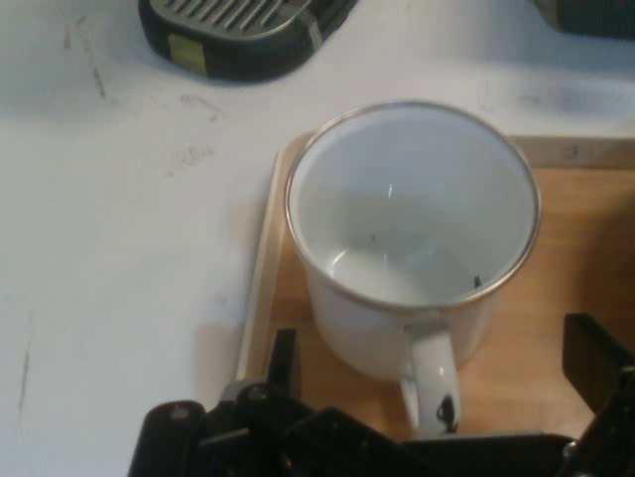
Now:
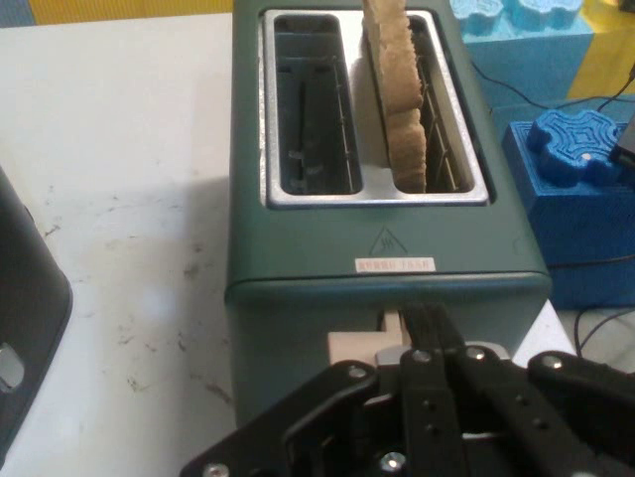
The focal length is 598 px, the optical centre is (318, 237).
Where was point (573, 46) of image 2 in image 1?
out of view
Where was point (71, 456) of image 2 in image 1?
[398, 25]
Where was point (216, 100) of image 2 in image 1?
out of view
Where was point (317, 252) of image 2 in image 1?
out of view
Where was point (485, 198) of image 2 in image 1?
out of view
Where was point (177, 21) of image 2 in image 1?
out of view
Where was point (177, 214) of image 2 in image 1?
out of view
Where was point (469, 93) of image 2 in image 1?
out of view
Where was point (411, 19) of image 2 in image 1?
out of view
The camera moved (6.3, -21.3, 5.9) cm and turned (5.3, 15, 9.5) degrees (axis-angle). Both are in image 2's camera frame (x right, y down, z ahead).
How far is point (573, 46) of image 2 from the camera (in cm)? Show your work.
Match in image 1: out of view, so can't triangulate
Depth by eye ≈ 106.4 cm
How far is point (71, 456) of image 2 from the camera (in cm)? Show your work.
Match in image 1: (398, 25)
Lens distortion: small
With the camera's turn undone = (398, 25) rotated by (-5.3, -15, -9.5) degrees = (210, 87)
Disparity in y = 87 − 456 = -369 px
Pixels from centre = 87 − 237 = -150 px
Depth = (focal length × move down − pixels from centre × move ahead) ÷ disparity = (598 × (-21.3) − (-150) × 5.9) ÷ (-369) = (-12737.4 − (-885)) ÷ (-369) = -11852.4 ÷ (-369) = 32.1 cm
